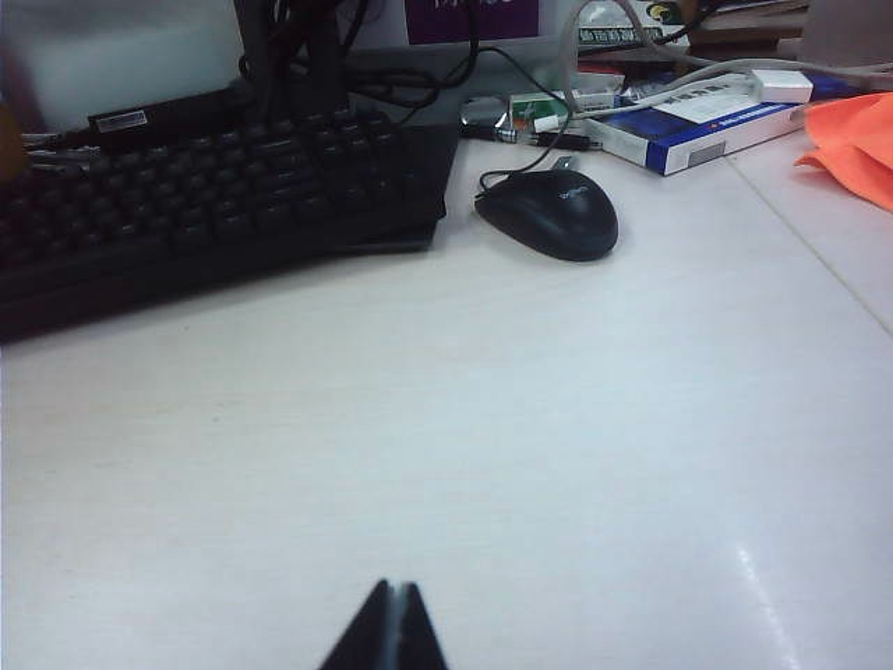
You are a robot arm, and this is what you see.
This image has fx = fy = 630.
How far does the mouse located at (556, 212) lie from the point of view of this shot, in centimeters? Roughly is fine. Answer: 39 cm
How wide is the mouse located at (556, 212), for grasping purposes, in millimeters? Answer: 57 mm
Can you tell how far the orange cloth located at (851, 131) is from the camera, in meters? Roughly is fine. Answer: 0.48 m
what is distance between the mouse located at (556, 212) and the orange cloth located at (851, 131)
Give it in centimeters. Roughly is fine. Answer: 27 cm
